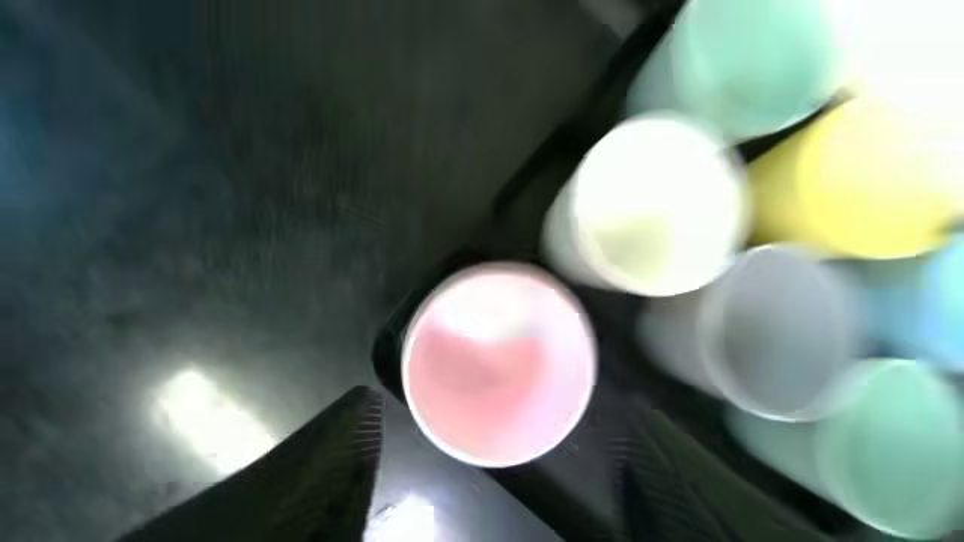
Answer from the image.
The estimated depth of the yellow cup at <848, 182> from the camera is 25.4 cm.
To grasp the pink cup at <500, 341>, the gripper must open about 8.0 cm.
